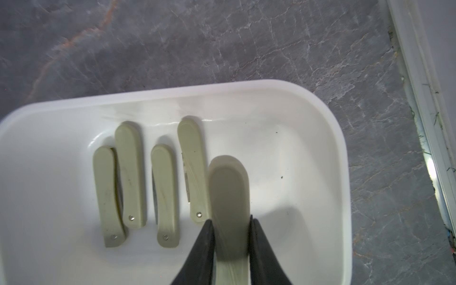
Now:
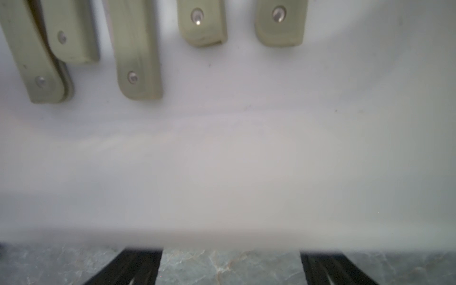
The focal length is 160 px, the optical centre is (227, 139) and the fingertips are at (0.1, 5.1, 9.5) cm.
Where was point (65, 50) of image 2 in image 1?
[132, 223]
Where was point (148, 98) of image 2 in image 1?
[171, 246]
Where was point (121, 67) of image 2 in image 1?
[160, 232]
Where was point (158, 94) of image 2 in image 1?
[176, 244]
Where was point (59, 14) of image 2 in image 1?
[131, 209]
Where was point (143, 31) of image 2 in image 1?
[172, 221]
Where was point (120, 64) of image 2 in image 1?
[159, 231]
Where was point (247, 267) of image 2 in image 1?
out of view
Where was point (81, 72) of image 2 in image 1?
[133, 230]
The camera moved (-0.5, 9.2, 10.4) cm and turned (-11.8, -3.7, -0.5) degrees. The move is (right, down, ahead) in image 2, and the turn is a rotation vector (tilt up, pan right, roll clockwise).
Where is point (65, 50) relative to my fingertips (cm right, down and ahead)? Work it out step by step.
Match in image 1: (132, 223)
Lens distortion: small, but non-square pixels can throw off triangulation
Estimated depth ≈ 8.6 cm
Right of the camera ≈ -8.8 cm
Down from the camera ≈ -4.5 cm
Offset = (right, down, depth) − fingertips = (-8.8, -4.5, 8.6) − (0.1, 5.1, 9.5) = (-8.9, -9.6, -0.9) cm
Between the fingers? no
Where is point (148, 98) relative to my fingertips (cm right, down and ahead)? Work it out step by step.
Match in image 1: (171, 246)
Lens distortion: small, but non-square pixels can throw off triangulation
Estimated depth ≈ 8.7 cm
Right of the camera ≈ -4.4 cm
Down from the camera ≈ -2.1 cm
Offset = (right, down, depth) − fingertips = (-4.4, -2.1, 8.7) − (0.1, 5.1, 9.5) = (-4.5, -7.2, -0.8) cm
Between the fingers? no
